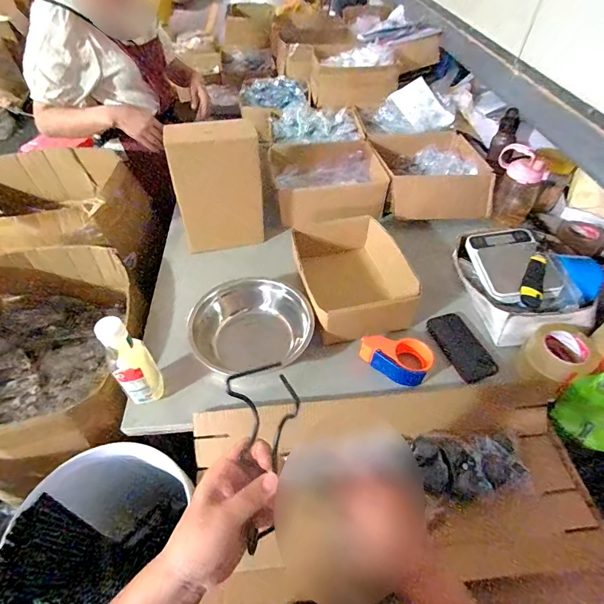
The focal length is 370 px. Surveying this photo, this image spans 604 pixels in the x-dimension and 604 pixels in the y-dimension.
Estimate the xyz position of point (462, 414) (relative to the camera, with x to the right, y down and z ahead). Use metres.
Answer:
(0.311, 0.219, 0.710)

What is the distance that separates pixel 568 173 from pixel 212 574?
1.365 meters

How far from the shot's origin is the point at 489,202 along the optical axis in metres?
1.080

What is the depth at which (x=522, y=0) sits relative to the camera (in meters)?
1.270

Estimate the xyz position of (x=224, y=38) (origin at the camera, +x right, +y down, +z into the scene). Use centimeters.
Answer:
(-37.9, -128.3, 177.9)

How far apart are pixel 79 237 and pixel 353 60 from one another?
122.0cm

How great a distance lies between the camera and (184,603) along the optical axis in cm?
31.2

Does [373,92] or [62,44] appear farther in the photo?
[373,92]

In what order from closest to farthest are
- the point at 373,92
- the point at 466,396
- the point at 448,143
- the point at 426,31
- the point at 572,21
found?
1. the point at 466,396
2. the point at 572,21
3. the point at 448,143
4. the point at 373,92
5. the point at 426,31

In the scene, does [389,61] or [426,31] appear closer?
[389,61]

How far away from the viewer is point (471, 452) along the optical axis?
65.9cm

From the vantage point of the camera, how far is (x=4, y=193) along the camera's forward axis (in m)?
1.126

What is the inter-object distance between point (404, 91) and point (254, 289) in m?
1.102

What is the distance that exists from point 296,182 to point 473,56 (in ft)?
3.533

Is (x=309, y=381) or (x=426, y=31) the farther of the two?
(x=426, y=31)

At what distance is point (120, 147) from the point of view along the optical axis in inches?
48.45

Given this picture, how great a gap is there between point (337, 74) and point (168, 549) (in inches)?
61.03

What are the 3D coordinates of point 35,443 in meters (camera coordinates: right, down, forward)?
(-0.471, 0.250, 0.645)

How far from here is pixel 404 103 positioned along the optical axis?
4.461 feet

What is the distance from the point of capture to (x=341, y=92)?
1401 millimetres

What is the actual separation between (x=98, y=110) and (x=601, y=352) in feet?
4.473

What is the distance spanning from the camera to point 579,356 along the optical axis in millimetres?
722

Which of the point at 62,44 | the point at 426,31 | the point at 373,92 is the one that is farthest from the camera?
the point at 426,31
